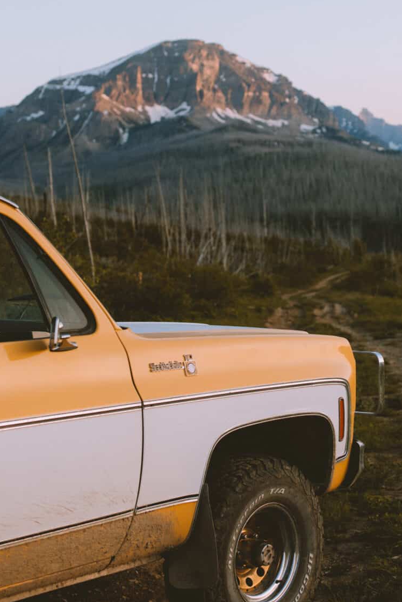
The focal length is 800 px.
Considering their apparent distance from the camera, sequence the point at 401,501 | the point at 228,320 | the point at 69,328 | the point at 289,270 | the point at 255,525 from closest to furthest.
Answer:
the point at 69,328 < the point at 255,525 < the point at 401,501 < the point at 228,320 < the point at 289,270

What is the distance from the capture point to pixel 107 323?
371cm

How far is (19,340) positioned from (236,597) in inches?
73.8

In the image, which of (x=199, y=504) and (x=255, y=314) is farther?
(x=255, y=314)

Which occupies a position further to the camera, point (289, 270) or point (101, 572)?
point (289, 270)

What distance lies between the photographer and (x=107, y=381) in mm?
3576

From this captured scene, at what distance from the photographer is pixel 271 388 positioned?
437cm

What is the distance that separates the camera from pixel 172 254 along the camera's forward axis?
56.5 metres

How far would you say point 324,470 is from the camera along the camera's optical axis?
497 centimetres

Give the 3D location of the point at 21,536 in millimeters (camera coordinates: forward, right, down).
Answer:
(3308, -702, 928)

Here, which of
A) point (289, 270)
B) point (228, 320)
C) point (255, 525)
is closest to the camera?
point (255, 525)

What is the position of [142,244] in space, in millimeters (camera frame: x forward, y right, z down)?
(56073, -4057, -3910)

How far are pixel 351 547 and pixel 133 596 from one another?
1.78 metres

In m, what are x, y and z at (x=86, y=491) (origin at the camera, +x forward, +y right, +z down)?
(3.48, -0.48, 0.79)

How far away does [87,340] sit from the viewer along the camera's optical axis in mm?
3590

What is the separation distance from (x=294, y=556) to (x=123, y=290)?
73.0 feet

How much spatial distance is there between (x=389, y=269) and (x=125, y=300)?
37985 mm

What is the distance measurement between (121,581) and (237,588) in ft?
4.59

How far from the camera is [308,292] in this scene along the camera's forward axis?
4350 centimetres

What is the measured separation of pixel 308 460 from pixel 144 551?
1.47 m

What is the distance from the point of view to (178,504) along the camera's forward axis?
393 cm

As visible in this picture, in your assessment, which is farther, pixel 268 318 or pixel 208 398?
pixel 268 318

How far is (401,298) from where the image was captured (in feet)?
122
